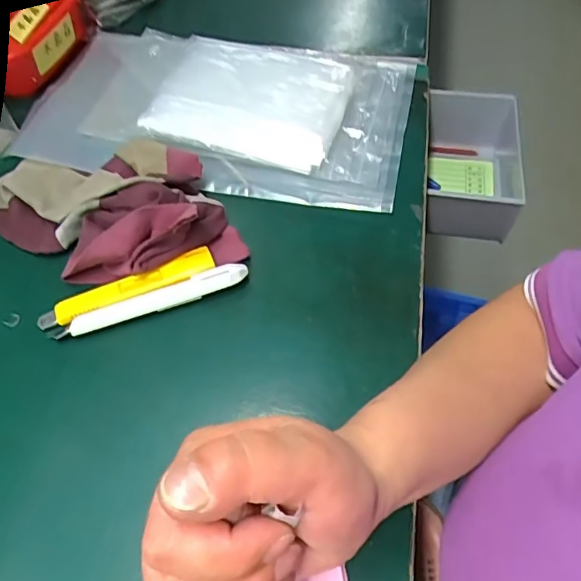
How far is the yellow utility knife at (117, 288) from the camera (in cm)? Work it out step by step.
Edges: (37, 323), (212, 256)
True span across the view ≈ 13.3 cm
Apparent span = √((212 - 37)² + (323 - 256)²) = 187 px
Focal length ≈ 530 px
Distance from the camera = focal length · true span / apparent span = 530 · 13.3 / 187 = 37.7 cm
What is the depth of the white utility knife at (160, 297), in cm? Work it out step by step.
Edges: (51, 338), (248, 269)
True span across the view ≈ 14.6 cm
Apparent span = √((248 - 51)² + (338 - 269)²) = 209 px
Distance from the camera = focal length · true span / apparent span = 530 · 14.6 / 209 = 37.0 cm
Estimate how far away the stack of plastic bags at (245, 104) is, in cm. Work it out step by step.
Edges: (164, 79), (340, 125)
True span across the view ≈ 16.3 cm
Apparent span = √((340 - 164)² + (125 - 79)²) = 182 px
Distance from the camera = focal length · true span / apparent span = 530 · 16.3 / 182 = 47.5 cm
